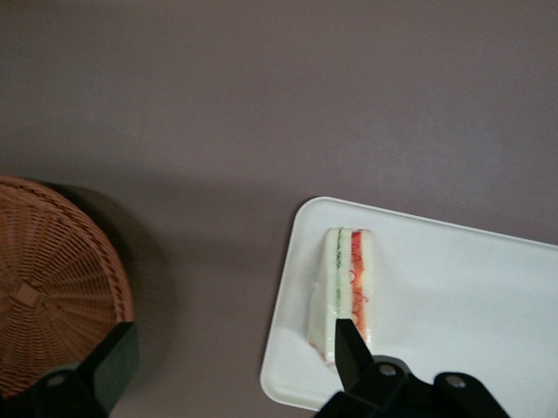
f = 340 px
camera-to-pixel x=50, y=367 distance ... 42.6 centimeters
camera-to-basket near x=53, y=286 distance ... 40.9 centimeters
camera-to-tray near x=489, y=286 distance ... 39.3 centimeters
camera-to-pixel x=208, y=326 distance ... 42.3 centimeters
